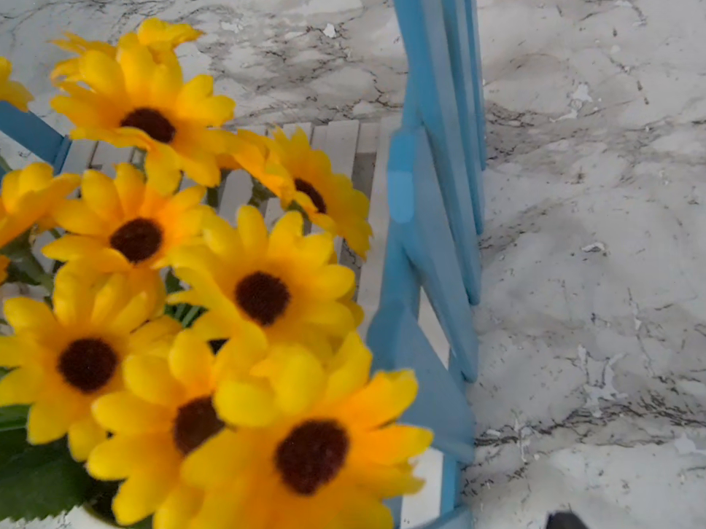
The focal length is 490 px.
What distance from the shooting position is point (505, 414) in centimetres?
22.9

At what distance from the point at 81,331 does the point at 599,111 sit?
27.3 centimetres

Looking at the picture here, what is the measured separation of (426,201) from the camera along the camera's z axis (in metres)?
0.11

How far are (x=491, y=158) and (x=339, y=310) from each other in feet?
0.68

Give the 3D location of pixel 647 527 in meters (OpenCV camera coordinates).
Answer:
(0.125, 0.104, 0.196)

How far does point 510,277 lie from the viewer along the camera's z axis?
251 millimetres

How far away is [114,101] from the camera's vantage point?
0.12m

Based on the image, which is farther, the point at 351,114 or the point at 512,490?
the point at 351,114

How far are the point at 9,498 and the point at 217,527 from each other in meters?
0.12

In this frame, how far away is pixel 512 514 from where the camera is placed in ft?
0.70

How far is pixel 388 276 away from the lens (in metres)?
0.11

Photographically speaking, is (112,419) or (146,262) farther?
(146,262)

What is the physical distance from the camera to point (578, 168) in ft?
0.86

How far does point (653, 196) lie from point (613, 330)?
2.83 inches

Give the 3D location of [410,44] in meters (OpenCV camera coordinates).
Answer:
(0.013, -0.044, 0.105)

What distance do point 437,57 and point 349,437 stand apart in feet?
0.26

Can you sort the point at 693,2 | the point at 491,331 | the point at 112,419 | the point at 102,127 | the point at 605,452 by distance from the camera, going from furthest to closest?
the point at 693,2, the point at 491,331, the point at 605,452, the point at 102,127, the point at 112,419

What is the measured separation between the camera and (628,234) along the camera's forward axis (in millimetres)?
241

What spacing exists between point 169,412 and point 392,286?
2.02 inches

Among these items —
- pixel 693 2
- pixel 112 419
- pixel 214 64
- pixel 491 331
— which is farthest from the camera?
pixel 214 64

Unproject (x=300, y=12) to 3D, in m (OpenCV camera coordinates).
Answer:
(-0.037, -0.174, 0.369)

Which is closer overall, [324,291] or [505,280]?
[324,291]

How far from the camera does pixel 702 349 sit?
21.2 centimetres
